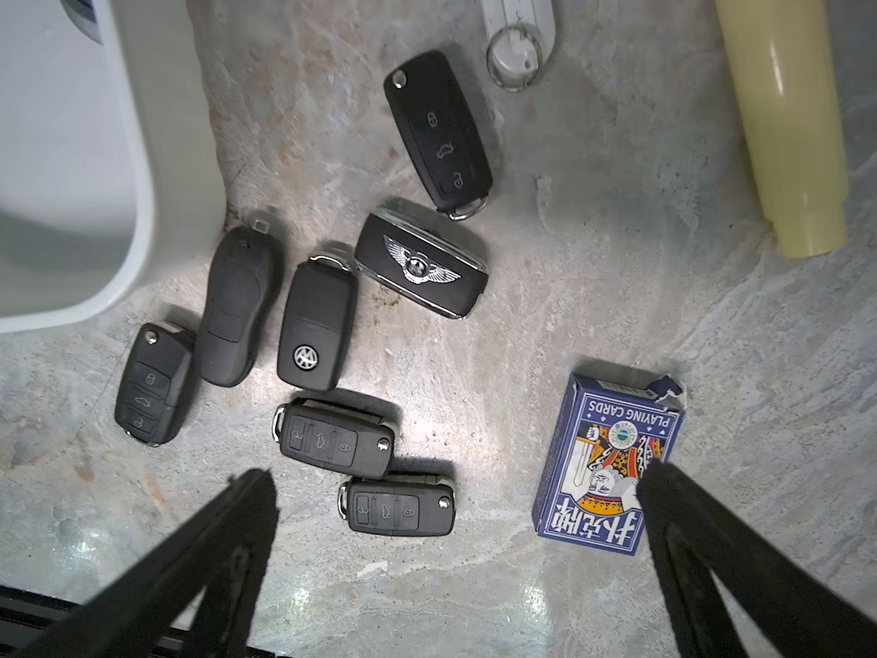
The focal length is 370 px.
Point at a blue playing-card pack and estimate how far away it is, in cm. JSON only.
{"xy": [607, 461], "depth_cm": 20.5}
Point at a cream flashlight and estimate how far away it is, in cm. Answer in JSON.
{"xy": [783, 125], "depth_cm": 17.2}
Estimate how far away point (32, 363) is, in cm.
20.9
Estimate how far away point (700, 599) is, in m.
0.081
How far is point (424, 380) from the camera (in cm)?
21.5
